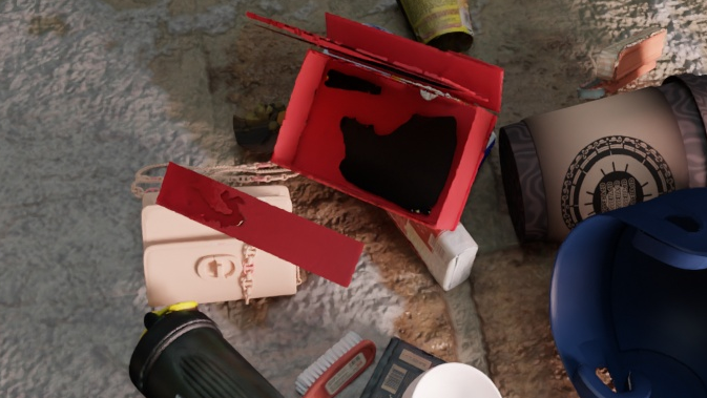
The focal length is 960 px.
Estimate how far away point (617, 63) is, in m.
1.091
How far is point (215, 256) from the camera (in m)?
0.984
